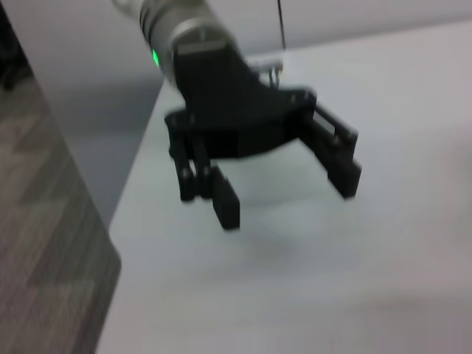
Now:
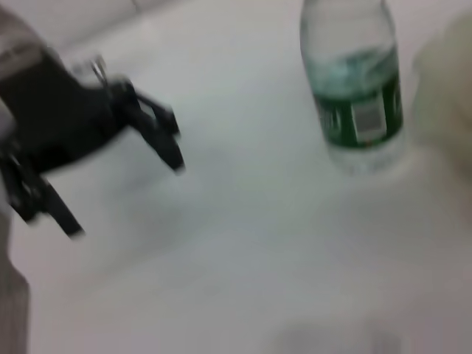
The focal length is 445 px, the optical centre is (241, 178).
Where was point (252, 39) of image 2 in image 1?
[400, 98]
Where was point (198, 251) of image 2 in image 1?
[308, 283]
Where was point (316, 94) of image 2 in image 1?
out of view
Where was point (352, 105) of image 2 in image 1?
out of view
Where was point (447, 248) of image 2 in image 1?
out of view
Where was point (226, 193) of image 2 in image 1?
[350, 234]
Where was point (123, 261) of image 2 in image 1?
[223, 267]
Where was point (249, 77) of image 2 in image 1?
[392, 130]
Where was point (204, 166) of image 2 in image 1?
[328, 201]
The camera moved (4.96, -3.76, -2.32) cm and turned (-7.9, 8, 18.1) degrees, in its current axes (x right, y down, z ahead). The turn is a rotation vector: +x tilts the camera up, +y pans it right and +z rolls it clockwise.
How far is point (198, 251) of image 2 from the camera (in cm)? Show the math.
Match in image 1: (308, 283)
Lens distortion: small
With the camera's turn undone = (308, 283) rotated by (7.9, -8, -18.1) degrees = (264, 204)
Parallax in x = 264 − 198 = 66 px
Pixels from centre = 264 − 241 = 23 px
Depth = (focal length × move right − pixels from centre × move ahead) / parallax = (445 × 4.96 − 23 × (-2.32)) / 66 = (2207.2 − (-53.36)) / 66 = 2260.56 / 66 = 34.3 cm
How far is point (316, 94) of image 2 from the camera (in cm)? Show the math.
Match in image 1: out of view, so can't triangulate
Depth ≈ 30.7 cm
